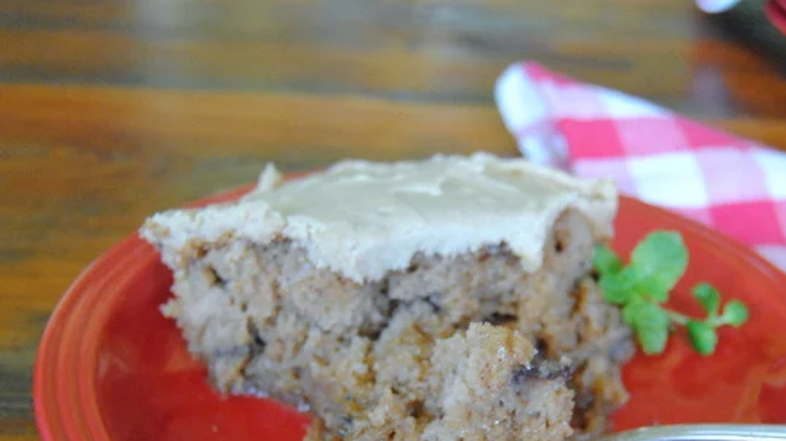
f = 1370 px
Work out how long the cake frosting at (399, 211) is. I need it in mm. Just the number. 103
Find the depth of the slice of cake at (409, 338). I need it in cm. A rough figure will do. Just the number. 30
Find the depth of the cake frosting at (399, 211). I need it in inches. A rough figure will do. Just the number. 12
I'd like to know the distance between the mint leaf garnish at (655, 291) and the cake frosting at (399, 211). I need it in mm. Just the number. 64
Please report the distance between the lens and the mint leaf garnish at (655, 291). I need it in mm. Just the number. 318
